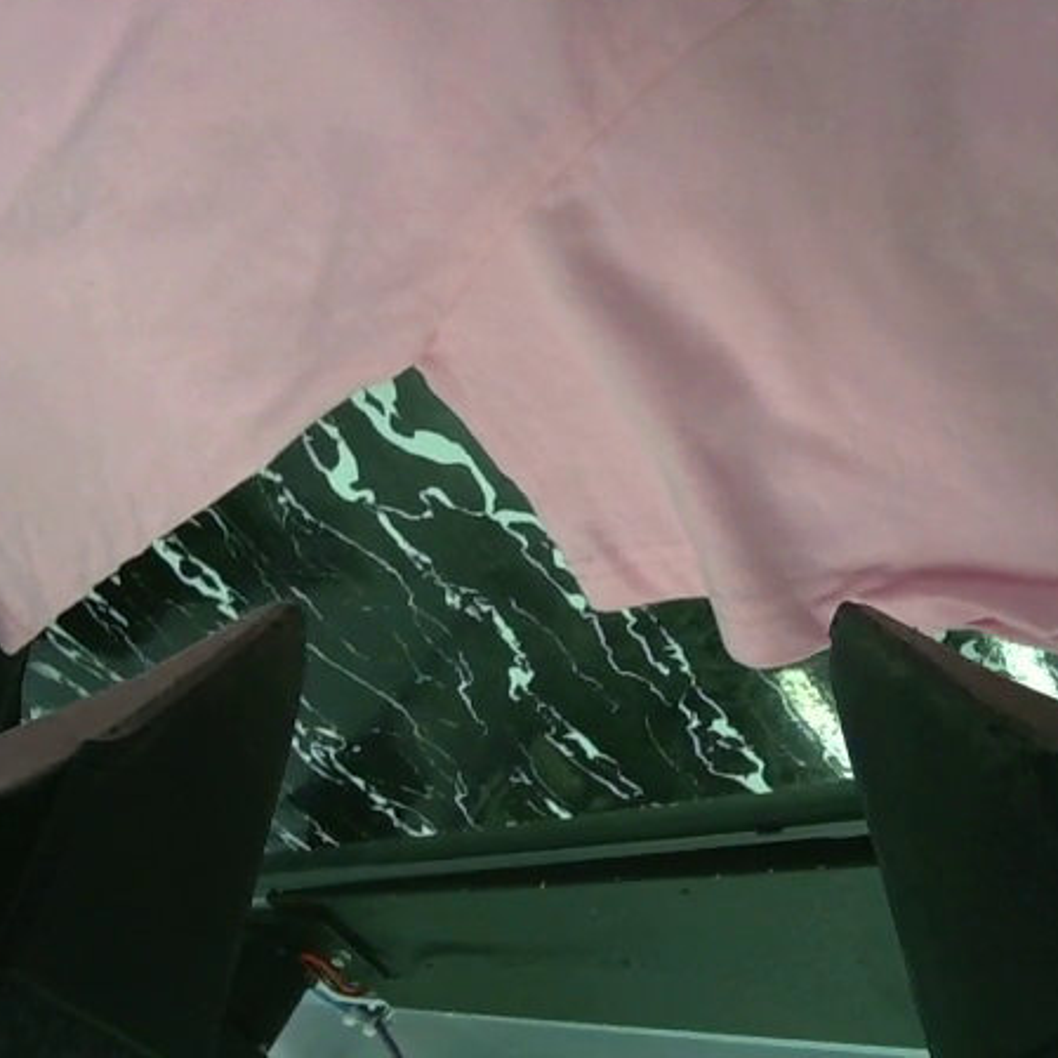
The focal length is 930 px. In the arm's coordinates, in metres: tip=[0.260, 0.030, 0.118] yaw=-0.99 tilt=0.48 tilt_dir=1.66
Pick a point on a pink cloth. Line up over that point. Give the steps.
Pink cloth: at (762, 227)
Going straight down, the gripper lands at: (750, 340)
Gap right in the image ~ -0.001 m
Gap up in the image ~ 0.028 m
Image right, in the arm's axes = (cos(yaw), sin(yaw)) = (cos(-0.99), sin(-0.99)) = (0.549, -0.836)
Image up, in the arm's axes = (-sin(yaw), cos(yaw)) = (0.836, 0.549)
Move = gap right * image right + gap up * image up = -0.001 * (0.549, -0.836) + 0.028 * (0.836, 0.549) = (0.023, 0.016) m
Target = tip + move = (0.260, 0.030) + (0.023, 0.016) = (0.283, 0.046) m
Distance to move = sqrt(0.023**2 + 0.016**2) = 0.028 m
Lined up already (within 0.02 m)? 0.028 >= 0.02, so no
